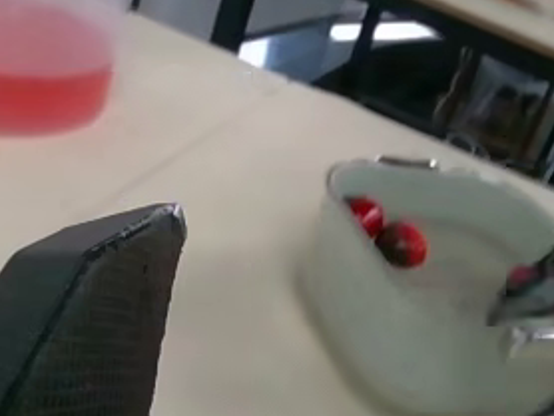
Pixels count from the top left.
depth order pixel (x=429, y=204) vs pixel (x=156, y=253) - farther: pixel (x=429, y=204)
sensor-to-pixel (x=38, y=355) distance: 7 centimeters
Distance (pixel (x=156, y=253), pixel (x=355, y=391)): 33 centimeters
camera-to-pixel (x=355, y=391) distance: 41 centimeters
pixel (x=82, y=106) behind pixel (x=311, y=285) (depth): 12 centimeters
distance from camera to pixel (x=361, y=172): 47 centimeters
